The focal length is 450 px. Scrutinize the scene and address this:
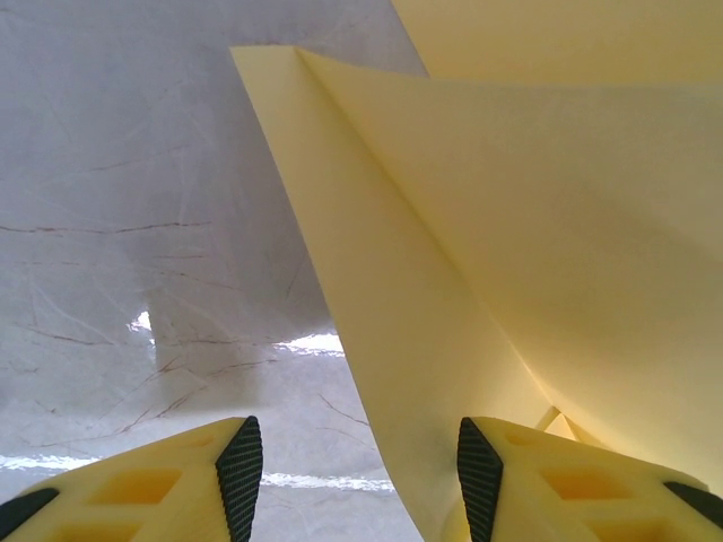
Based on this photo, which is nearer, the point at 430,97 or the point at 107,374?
the point at 430,97

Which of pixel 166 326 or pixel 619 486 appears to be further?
pixel 166 326

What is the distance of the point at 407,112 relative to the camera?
0.247 ft

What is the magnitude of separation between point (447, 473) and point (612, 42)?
9.4 centimetres

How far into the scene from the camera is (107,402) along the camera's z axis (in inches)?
3.78

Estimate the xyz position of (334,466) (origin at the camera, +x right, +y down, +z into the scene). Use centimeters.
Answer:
(-0.5, 5.0, 11.4)

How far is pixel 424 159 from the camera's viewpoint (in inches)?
3.09

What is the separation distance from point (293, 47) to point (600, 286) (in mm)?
71

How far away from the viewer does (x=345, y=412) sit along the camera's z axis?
108mm

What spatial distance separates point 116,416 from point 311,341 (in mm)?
46

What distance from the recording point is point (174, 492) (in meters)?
0.061

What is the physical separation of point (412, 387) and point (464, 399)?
0.013 m

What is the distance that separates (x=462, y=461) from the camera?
0.090 metres

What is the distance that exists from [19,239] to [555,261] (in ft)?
0.323

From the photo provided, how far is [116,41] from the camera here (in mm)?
71

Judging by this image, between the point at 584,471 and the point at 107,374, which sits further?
the point at 107,374

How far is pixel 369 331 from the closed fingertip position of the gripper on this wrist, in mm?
24

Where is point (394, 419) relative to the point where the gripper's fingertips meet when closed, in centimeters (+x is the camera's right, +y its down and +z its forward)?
(0.8, -0.3, 0.4)

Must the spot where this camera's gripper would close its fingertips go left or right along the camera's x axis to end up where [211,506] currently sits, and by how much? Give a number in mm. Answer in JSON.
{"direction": "left", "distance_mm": 22}

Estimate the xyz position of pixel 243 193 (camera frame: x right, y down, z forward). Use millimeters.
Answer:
(-21, -15, 84)

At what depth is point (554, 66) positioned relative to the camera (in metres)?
0.075

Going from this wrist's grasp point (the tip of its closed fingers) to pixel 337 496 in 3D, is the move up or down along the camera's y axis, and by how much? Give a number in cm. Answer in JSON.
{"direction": "down", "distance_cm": 2.5}

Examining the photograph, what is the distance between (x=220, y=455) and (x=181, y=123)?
0.186 feet

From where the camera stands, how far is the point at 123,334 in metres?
0.091

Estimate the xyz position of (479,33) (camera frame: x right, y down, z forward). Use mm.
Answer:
(21, -41, 76)
